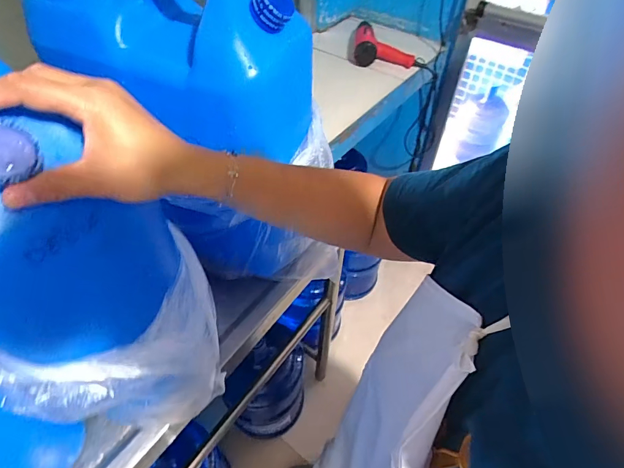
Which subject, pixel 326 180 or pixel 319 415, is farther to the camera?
pixel 319 415

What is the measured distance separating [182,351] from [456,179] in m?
0.301

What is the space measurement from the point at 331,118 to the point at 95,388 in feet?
3.627

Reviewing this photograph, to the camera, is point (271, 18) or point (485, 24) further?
point (485, 24)

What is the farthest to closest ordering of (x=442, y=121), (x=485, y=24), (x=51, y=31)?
(x=442, y=121) → (x=485, y=24) → (x=51, y=31)

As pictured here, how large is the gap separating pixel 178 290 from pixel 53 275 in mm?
136

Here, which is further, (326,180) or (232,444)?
(232,444)

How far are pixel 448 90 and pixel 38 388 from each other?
1.518 m

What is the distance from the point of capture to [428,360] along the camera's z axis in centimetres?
26.2

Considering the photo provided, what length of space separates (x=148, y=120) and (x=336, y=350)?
1388mm

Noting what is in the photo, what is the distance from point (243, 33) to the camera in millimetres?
376

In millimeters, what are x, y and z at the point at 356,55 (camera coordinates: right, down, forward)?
(137, -552, 1193)

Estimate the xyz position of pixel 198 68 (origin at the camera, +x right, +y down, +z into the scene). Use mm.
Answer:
(-113, -166, 386)

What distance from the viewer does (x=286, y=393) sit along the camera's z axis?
1.093m

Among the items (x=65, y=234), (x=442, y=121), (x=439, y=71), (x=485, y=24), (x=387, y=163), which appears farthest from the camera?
(x=387, y=163)

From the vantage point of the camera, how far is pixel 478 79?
218.0 cm

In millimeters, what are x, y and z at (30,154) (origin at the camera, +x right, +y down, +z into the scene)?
(-171, -49, 235)

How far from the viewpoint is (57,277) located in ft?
0.929

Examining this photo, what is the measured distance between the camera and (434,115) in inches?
59.93

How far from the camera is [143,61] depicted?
0.418m

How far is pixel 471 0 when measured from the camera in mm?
1247

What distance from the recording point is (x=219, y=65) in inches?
14.78

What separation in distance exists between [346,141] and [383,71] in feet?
1.154
